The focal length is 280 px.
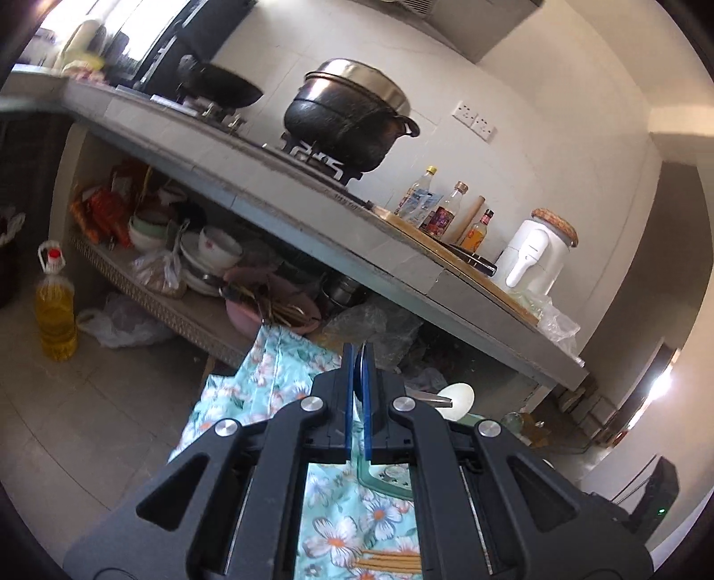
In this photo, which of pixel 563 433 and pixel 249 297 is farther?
pixel 563 433

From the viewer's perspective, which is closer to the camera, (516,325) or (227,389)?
(227,389)

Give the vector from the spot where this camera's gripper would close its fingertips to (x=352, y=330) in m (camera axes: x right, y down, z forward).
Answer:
(-0.016, 0.081, 0.541)

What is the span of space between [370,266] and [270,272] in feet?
1.509

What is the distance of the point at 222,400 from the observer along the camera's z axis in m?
0.304

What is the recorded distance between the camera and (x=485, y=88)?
2.656 feet

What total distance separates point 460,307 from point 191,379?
87.7cm

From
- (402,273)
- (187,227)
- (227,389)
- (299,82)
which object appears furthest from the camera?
(299,82)

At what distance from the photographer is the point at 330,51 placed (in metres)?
0.764

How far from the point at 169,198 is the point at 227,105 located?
0.426 meters

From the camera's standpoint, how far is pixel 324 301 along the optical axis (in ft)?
2.916

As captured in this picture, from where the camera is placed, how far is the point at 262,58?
30.00 inches

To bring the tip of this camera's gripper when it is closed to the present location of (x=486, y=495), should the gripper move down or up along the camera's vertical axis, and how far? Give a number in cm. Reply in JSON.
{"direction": "down", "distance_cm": 1.9}

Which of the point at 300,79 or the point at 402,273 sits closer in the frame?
the point at 402,273

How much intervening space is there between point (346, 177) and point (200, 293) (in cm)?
49.8

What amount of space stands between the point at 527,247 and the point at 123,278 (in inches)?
46.55

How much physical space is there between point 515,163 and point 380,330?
873mm

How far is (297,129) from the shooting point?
514mm

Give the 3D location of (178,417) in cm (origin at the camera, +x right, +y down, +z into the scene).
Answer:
(-55.0, 40.9, 62.9)

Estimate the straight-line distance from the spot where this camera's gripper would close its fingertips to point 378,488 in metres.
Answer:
0.293

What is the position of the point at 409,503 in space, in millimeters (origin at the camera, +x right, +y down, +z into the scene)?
(72, 308, 288)

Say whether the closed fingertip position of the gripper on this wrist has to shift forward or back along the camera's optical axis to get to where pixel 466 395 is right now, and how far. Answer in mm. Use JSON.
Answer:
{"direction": "forward", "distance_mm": 162}

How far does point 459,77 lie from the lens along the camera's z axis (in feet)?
2.620

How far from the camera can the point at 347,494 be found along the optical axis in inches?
10.45

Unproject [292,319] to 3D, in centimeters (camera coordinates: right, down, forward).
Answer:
(-16.5, 8.9, 66.8)

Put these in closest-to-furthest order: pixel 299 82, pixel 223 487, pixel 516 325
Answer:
pixel 223 487
pixel 516 325
pixel 299 82

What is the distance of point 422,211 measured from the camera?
80.9cm
